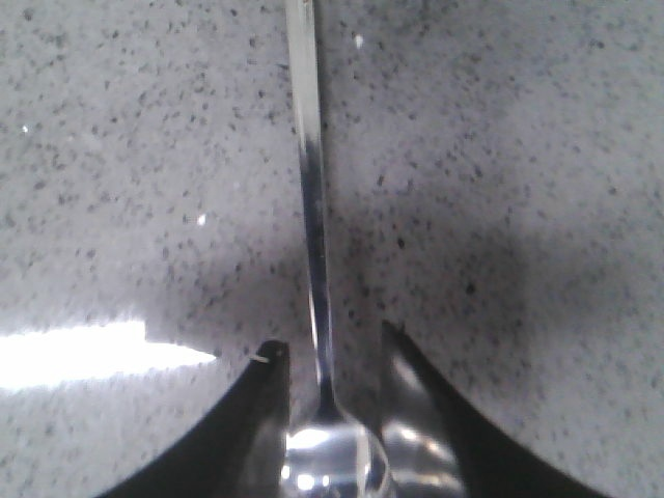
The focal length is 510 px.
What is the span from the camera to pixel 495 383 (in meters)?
0.17

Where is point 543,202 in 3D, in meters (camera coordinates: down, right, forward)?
(-0.011, 0.070, 0.168)

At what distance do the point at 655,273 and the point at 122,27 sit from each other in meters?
0.19

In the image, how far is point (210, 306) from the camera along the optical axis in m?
0.16

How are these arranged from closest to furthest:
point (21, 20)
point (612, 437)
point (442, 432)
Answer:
1. point (442, 432)
2. point (21, 20)
3. point (612, 437)

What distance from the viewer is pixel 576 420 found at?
0.568 feet

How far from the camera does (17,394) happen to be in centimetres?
15.7

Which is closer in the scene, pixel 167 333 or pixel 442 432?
pixel 442 432

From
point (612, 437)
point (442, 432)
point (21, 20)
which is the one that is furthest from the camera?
point (612, 437)

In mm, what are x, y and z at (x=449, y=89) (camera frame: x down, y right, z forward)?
(-47, 39, 163)

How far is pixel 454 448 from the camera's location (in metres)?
0.07

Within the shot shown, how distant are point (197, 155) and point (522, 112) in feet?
0.34

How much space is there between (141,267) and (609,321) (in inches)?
6.04

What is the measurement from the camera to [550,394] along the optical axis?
0.17 metres

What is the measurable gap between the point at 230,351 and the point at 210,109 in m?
0.08

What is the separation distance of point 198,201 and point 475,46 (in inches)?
3.95

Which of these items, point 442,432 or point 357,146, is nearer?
point 442,432

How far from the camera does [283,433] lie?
0.336 ft

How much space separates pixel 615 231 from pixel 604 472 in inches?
3.22

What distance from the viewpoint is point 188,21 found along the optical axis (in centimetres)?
15.6

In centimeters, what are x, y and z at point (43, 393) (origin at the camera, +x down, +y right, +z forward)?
(4.8, -8.7, 15.7)

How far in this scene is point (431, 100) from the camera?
6.42 inches

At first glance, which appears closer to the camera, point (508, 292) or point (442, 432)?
point (442, 432)
